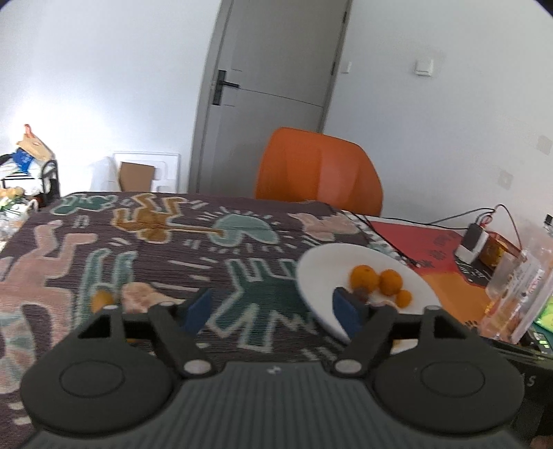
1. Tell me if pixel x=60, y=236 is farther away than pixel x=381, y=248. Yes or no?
No
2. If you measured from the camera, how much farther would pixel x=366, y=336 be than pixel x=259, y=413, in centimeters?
3.1 cm
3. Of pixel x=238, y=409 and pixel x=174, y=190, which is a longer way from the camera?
Pixel x=174, y=190
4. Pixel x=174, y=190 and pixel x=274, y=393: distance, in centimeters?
174.1 cm
